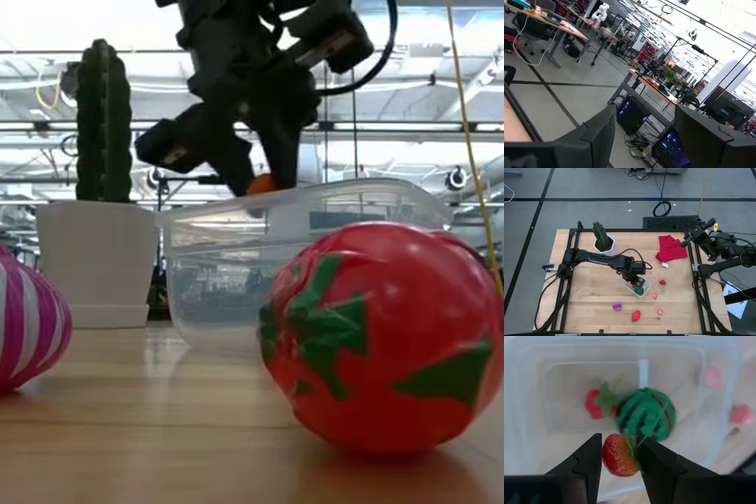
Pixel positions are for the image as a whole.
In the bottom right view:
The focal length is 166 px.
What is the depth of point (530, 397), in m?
0.171
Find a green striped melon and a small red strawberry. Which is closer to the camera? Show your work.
Green striped melon: at (645, 420), depth ~ 15.5 cm
Small red strawberry: at (618, 455), depth ~ 9.4 cm
Compare the depths: 9.4 < 15.5
Answer: small red strawberry
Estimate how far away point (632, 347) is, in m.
0.186
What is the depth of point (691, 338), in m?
0.204
